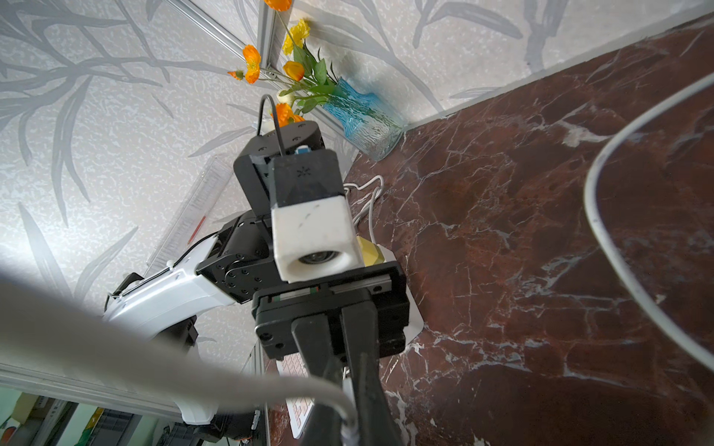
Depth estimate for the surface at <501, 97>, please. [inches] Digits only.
15.2
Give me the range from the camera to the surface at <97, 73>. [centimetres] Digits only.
65.2
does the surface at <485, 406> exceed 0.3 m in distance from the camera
no
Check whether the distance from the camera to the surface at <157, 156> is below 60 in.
yes
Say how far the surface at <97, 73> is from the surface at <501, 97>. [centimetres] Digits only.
94.6
